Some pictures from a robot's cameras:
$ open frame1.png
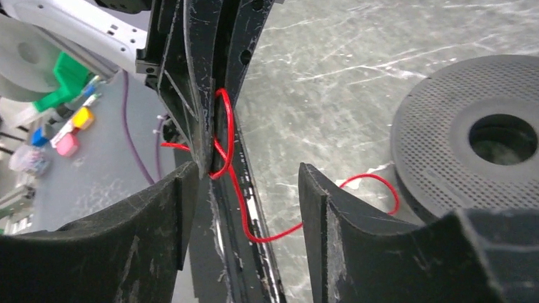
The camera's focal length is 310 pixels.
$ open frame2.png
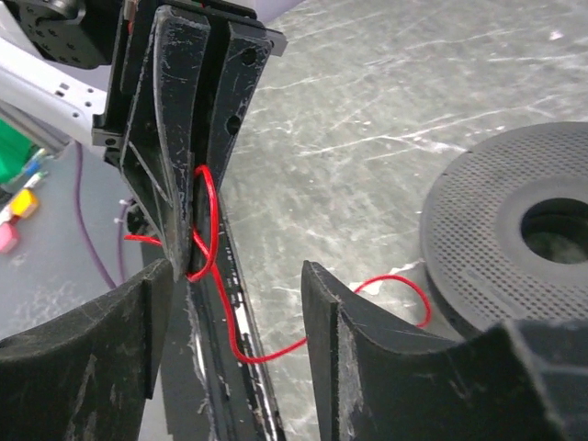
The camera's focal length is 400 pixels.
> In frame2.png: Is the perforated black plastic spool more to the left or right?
Right.
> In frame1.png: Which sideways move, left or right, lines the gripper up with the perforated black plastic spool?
Right.
